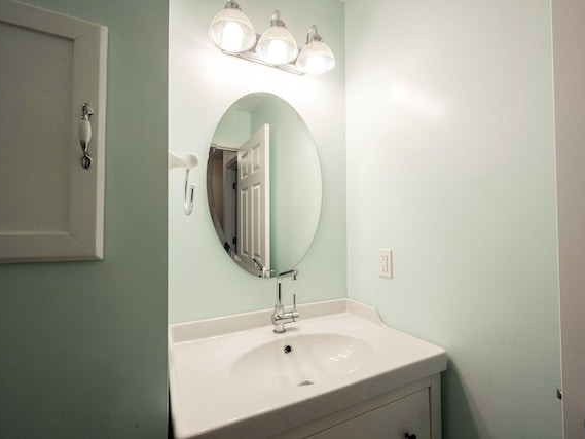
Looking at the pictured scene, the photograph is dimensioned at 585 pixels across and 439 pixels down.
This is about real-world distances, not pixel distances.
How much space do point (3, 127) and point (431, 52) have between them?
3.89 ft

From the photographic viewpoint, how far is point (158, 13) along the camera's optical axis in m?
0.50

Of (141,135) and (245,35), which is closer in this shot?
(141,135)

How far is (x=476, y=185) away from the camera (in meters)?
0.82

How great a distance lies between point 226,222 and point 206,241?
0.36 feet

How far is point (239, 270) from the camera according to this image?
3.48 ft

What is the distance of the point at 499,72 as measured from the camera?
0.76m

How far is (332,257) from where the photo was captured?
50.5 inches

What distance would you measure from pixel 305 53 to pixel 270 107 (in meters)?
0.26

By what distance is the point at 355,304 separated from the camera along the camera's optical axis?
1.25 meters

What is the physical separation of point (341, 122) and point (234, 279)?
0.94 meters

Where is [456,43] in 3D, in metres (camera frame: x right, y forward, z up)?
(0.53, 0.86, 0.57)

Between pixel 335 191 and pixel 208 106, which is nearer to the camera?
pixel 208 106

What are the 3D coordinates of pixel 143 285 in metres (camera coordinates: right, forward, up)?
(-0.29, 0.48, -0.13)

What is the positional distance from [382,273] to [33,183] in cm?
111

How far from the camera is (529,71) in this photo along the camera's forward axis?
2.29 feet

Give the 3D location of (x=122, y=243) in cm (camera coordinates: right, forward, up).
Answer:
(-32, 46, -4)

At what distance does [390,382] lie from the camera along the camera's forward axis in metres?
0.73

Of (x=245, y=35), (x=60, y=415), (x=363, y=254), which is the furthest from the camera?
(x=363, y=254)

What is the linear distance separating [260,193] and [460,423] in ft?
3.47

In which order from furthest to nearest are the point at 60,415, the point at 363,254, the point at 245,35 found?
the point at 363,254
the point at 245,35
the point at 60,415

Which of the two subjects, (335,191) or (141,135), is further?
(335,191)

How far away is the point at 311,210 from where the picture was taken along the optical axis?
4.04 ft
